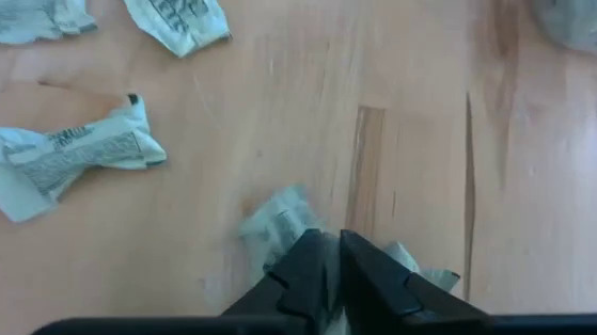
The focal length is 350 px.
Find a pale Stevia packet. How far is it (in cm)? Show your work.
Pixel: (186, 24)
Edges: (141, 28), (228, 28)
Apparent span = 228 − 141 = 87 px
Real span ≈ 3.2 cm
Distance = focal length × real span ÷ apparent span = 350 × 3.2 ÷ 87 = 12.9 cm
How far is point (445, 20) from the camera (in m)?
0.15
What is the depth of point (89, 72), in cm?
12.9
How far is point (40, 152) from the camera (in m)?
0.11
